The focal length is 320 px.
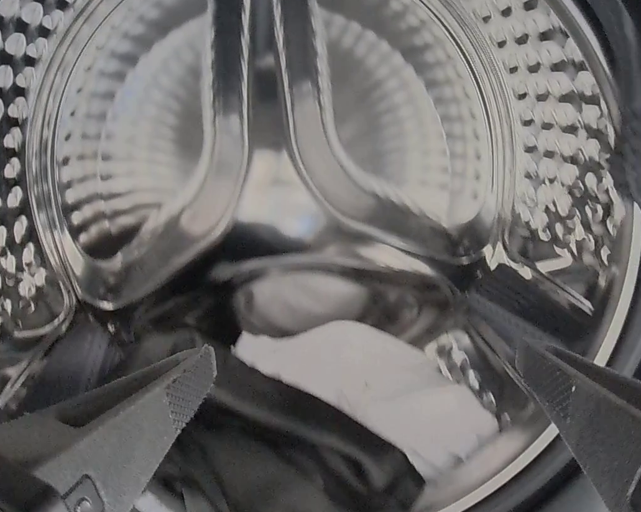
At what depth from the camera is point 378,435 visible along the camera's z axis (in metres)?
0.219

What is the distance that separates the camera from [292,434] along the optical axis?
7.22 inches

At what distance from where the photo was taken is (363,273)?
358 mm

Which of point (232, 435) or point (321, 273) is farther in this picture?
point (321, 273)

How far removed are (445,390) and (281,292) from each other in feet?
0.606

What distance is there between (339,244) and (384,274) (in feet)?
0.213

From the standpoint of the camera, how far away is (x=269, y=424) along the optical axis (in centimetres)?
18.3

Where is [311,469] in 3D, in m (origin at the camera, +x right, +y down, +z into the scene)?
(-0.007, 0.116, 0.165)

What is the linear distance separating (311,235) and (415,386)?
17.3 centimetres

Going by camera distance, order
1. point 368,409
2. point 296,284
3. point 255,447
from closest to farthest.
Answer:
1. point 255,447
2. point 368,409
3. point 296,284

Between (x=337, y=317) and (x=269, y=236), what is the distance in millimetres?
121

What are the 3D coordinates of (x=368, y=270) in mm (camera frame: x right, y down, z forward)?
(52, 17, 354)

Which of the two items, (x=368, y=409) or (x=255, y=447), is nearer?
(x=255, y=447)

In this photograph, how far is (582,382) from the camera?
6.6cm

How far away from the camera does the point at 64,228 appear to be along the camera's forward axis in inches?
12.82

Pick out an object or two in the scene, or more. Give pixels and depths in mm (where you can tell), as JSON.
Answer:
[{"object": "crumpled dark grey garment", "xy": [287, 480], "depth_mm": 155}, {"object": "perforated steel drum", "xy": [138, 82]}]

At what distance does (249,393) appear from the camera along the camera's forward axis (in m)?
0.197

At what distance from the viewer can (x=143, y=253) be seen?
329mm
